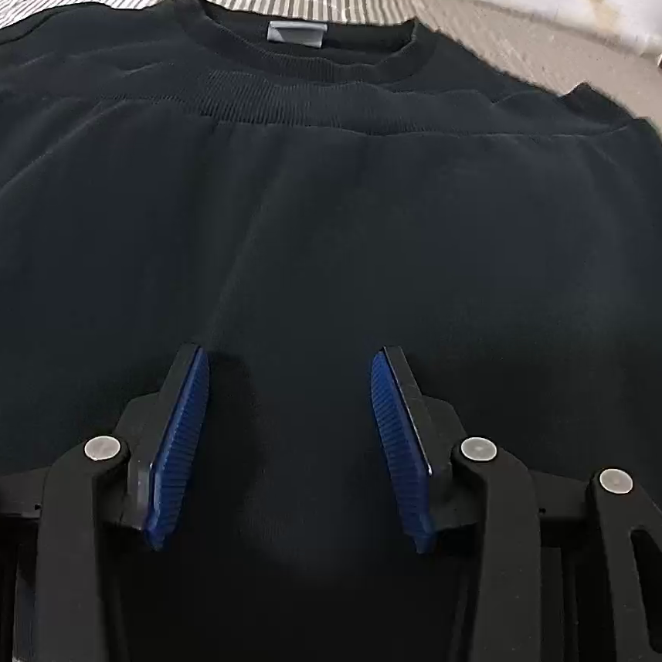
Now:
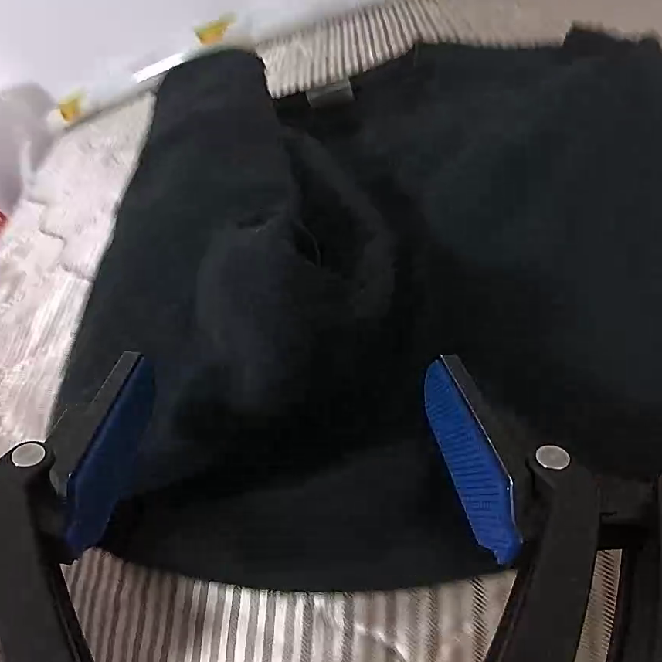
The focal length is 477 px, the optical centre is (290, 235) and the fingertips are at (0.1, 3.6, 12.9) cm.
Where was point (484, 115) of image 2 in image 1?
[481, 125]
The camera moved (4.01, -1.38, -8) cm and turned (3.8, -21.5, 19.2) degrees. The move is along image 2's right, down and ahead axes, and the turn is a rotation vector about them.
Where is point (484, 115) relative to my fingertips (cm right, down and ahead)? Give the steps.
In image 1: (481, 125)
Lens distortion: noticeable, but triangulation still works here
With the camera's turn undone = (481, 125) rotated by (-3.8, 21.5, -19.2) degrees = (669, 32)
Parallax in x = 669 − 484 = 185 px
Pixels from centre = 669 − 290 = 379 px
Depth = (focal length × move right − pixels from centre × move ahead) ÷ parallax = (477 × 4.01 − 379 × (-8)) ÷ 185 = (1912.77 − (-3032)) ÷ 185 = 4944.77 ÷ 185 = 26.7 cm
Right of the camera ≈ 11.8 cm
Down from the camera ≈ -7.3 cm
From the fingertips = (right, down, depth) − fingertips = (11.8, -7.3, 26.7) − (0.1, 3.6, 12.9) = (11.7, -10.9, 13.8) cm
If I closed now, would that point be between the fingertips? no
